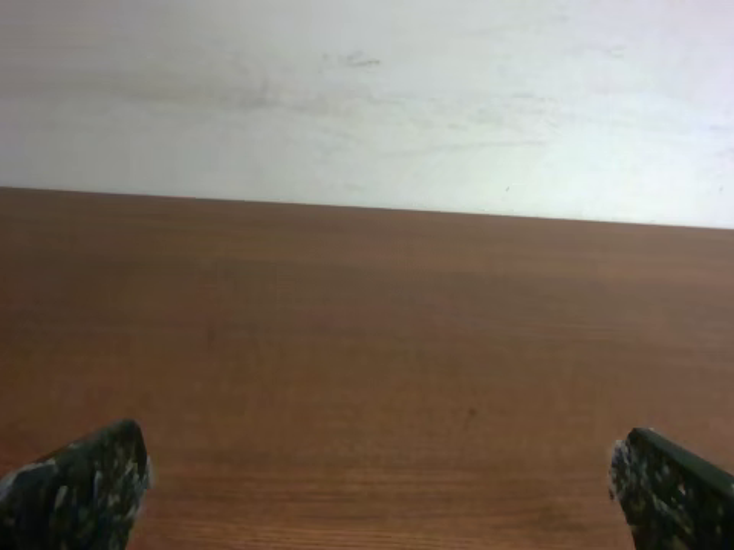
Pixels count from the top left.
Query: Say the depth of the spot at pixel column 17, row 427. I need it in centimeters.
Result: 31.6 centimetres
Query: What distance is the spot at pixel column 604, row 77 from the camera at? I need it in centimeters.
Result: 53.7 centimetres
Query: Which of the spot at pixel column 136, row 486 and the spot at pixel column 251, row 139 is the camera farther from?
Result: the spot at pixel column 251, row 139
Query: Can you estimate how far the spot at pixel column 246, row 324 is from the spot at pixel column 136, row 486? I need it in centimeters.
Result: 32.3 centimetres
